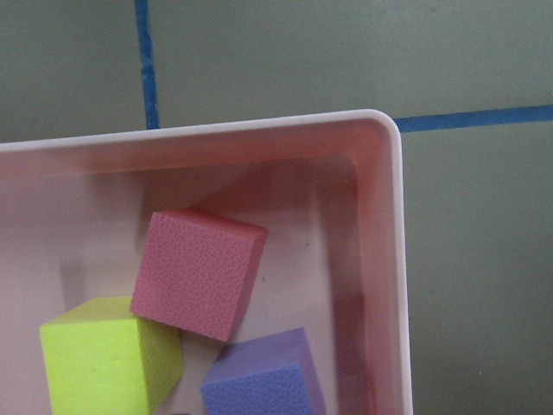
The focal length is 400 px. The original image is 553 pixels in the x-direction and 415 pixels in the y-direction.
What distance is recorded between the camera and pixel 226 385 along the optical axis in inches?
9.22

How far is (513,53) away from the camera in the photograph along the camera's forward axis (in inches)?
10.41

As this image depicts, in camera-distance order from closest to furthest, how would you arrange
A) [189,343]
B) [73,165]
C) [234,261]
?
[234,261] < [73,165] < [189,343]

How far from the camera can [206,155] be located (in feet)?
0.82

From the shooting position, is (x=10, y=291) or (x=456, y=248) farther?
(x=10, y=291)

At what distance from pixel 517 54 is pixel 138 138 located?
24.7cm

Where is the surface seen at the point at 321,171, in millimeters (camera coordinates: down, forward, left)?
(-24, 280, -31)

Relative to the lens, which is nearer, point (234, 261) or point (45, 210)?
point (234, 261)

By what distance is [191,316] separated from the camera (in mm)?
232

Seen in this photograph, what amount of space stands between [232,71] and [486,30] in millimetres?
174

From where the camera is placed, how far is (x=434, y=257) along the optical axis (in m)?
0.28

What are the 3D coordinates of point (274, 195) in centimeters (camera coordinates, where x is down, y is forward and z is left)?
(-0.7, 28.4, 0.2)

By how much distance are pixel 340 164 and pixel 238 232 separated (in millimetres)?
89

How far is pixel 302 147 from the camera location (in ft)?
0.78

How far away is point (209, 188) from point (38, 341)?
0.18 metres

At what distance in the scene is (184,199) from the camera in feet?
0.96

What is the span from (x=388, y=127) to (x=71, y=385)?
0.24 meters

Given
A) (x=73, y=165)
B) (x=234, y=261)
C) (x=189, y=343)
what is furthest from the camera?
(x=189, y=343)

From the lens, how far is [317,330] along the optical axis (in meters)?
0.28

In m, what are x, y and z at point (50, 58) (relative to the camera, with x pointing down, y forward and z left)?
(-0.112, 0.301, 0.171)

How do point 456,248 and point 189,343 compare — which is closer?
point 456,248

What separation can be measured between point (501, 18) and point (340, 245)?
186 mm

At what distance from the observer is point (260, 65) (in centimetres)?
28.3
